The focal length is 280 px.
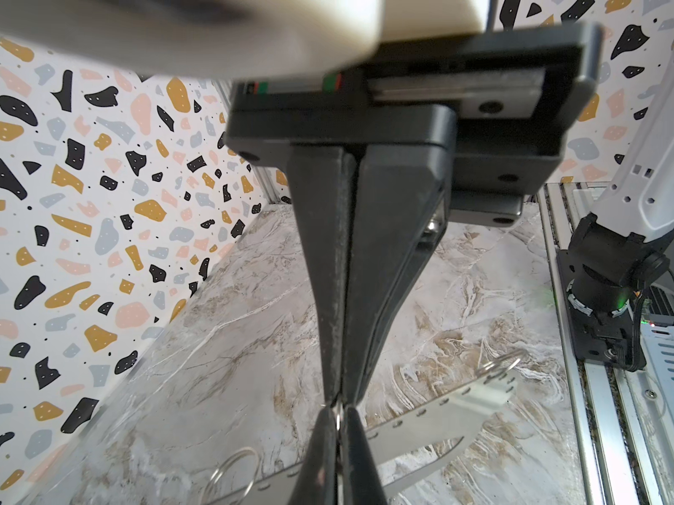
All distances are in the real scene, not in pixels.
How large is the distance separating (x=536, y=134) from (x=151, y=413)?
2.020ft

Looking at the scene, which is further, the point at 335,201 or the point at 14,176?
the point at 14,176

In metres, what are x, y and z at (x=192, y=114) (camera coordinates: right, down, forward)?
(-0.344, -0.307, 0.696)

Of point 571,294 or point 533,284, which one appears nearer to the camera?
point 571,294

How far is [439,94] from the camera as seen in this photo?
0.073 metres

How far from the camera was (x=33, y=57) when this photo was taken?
456 millimetres

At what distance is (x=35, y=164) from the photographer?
457mm

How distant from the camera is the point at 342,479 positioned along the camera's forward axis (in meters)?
0.063

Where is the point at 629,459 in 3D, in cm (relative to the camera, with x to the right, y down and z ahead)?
(32.0, 21.0, 29.0)

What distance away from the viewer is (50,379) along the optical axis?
1.552 feet

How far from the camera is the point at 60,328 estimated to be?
1.593ft

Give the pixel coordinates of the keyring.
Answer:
[338,415]

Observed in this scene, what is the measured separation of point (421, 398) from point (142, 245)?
0.605 metres

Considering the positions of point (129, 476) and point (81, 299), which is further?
point (81, 299)

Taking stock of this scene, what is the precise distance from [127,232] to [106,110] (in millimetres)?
211

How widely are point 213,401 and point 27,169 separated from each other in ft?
1.455

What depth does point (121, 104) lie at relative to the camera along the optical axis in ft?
1.845

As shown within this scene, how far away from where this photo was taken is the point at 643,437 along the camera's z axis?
0.298 metres
